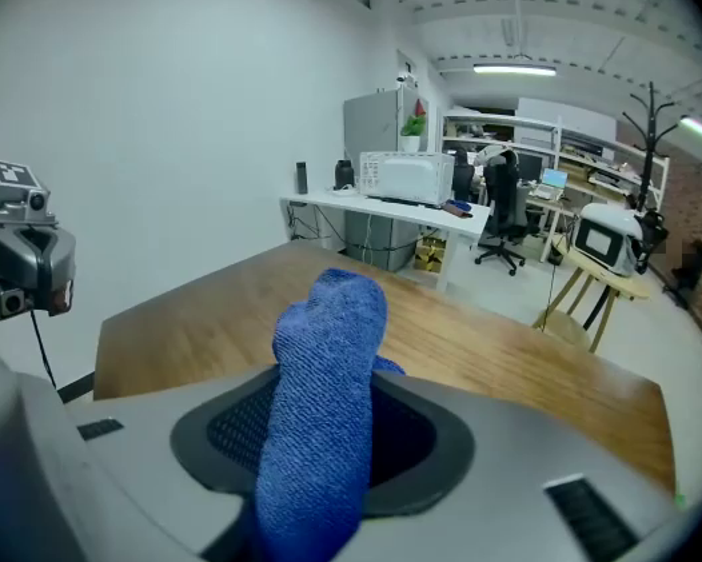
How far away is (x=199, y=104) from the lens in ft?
2.205

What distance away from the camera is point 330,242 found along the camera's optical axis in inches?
64.93

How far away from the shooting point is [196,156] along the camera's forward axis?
0.797 meters

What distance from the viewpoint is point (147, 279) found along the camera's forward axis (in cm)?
81.2

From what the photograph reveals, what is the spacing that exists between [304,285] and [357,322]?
1.111 feet

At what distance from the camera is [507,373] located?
0.790 ft

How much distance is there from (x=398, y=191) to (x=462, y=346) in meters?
0.892

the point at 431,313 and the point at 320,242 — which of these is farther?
the point at 320,242

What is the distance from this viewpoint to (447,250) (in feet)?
3.278

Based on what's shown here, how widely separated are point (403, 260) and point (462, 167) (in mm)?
1448

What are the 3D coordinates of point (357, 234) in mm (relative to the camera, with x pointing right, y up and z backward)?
(58, 425, -1811)

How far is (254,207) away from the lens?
3.885 feet

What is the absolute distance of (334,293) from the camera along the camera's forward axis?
0.115 metres

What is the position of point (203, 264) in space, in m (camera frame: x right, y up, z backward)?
(-0.909, 0.091, -1.058)

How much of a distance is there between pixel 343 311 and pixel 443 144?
3.932 meters

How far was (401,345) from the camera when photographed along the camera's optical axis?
295 millimetres

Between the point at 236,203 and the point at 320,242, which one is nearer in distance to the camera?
the point at 236,203

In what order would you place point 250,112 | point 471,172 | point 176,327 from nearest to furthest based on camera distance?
point 176,327, point 250,112, point 471,172

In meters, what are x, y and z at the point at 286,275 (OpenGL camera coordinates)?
(-0.152, 0.012, -0.460)

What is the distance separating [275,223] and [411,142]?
1.024 meters

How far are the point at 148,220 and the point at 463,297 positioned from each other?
2.184 metres

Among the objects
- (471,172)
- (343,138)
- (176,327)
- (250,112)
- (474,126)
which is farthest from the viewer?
(474,126)

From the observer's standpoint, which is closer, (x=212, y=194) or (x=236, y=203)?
(x=212, y=194)
